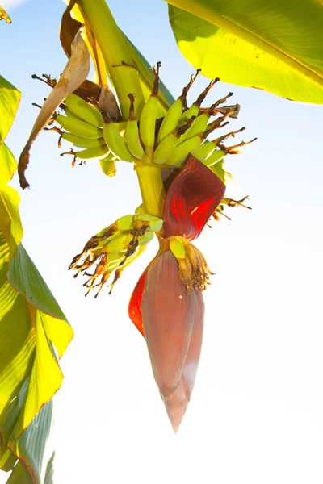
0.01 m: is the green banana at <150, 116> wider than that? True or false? true
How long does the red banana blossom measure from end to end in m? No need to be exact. around 0.4 m
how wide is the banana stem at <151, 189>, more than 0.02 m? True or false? true
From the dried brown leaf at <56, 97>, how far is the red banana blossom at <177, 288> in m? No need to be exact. around 0.3 m
